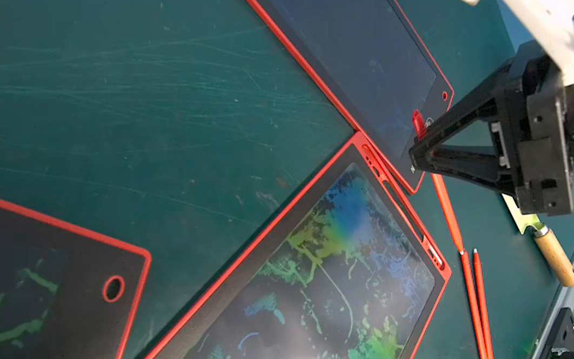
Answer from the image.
**Could you tell me how far apart the spot at pixel x=317, y=285 and the spot at pixel x=529, y=177 really are? Report lengths in m. Answer in JSON.**
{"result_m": 0.137}

**i need the depth for the spot at pixel x=187, y=292
Report lengths in m. Answer in JSON.**
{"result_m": 0.189}

**For this image, determine the depth of the spot at pixel x=459, y=348. Report lengths in m. Answer in JSON.**
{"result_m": 0.274}

**I'm wondering how far the spot at pixel x=211, y=260 is from the spot at pixel x=411, y=315. Report lengths in m. Answer in JSON.**
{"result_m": 0.154}

**What is the Euclidean distance between the spot at pixel x=187, y=292 and the spot at pixel x=41, y=61? Report lengths in m. Answer in JSON.**
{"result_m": 0.110}

**Tell me how far into the scene the spot at pixel x=411, y=315 sits, measured from the camera. Report lengths in m. Answer in JSON.**
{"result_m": 0.255}

**the camera and the spot at pixel x=41, y=61 more than 0.3 metres apart? Answer in JSON.**
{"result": false}

